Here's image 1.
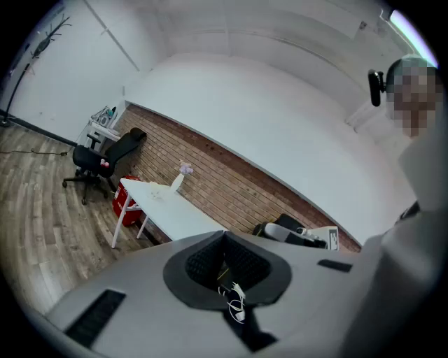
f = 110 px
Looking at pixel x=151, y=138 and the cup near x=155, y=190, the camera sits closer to the cup near x=155, y=190.
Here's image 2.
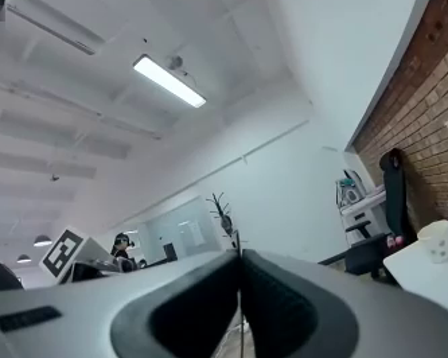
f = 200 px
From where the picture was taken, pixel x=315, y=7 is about 0.948 m away.
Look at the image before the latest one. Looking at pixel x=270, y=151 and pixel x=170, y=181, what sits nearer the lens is pixel x=270, y=151.
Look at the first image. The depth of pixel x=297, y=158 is 0.901 m.
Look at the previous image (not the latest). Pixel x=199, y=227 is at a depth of 0.709 m.
